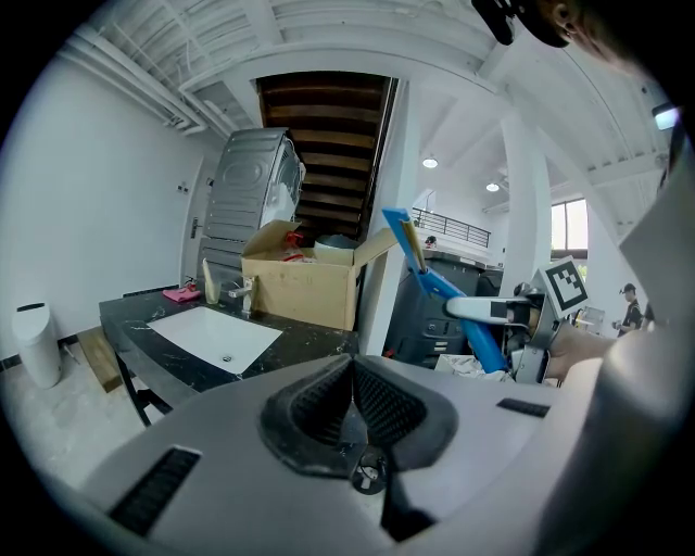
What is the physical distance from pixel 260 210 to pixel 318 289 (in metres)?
0.691

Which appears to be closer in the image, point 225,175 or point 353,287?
point 353,287

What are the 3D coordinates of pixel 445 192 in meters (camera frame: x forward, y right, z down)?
(5.205, 3.691, -3.119)

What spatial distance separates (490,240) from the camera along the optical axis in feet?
17.677

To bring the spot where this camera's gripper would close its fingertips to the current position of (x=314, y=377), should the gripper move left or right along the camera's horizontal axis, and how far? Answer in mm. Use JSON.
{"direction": "left", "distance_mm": 25}

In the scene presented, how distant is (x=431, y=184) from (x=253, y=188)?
634.8cm

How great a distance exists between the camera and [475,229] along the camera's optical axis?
546.2 cm

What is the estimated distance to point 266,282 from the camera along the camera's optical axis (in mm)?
683

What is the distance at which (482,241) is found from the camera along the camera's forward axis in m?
5.523

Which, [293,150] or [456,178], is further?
[456,178]

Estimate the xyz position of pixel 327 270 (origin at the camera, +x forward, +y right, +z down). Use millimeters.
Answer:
(634, -76, -20)

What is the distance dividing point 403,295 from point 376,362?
110.8 centimetres

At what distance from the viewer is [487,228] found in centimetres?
528.5

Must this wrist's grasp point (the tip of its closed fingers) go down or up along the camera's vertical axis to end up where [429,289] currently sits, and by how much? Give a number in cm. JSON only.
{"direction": "up", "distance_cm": 3.3}

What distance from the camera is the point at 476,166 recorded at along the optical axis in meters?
4.333

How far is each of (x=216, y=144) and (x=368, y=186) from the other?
8.624 feet

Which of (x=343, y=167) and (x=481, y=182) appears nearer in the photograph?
(x=343, y=167)

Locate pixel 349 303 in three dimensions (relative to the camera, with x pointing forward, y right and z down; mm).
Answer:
(676, 9, 115)

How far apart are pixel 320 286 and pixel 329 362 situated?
56.3 centimetres

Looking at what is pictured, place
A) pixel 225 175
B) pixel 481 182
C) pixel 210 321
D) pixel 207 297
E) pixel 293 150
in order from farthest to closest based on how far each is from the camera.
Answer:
1. pixel 481 182
2. pixel 293 150
3. pixel 225 175
4. pixel 207 297
5. pixel 210 321

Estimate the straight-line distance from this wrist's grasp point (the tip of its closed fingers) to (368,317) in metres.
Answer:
1.018

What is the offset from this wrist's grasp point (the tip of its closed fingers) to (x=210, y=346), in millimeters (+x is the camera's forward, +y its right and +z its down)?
(256, -399, 150)

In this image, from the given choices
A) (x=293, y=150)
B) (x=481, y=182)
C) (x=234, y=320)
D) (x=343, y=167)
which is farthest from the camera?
(x=481, y=182)

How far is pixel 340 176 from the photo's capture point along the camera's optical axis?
6.287 feet

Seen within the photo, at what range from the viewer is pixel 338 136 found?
4.732 feet

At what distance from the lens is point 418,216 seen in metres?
5.760

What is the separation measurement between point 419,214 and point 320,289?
20.632 feet
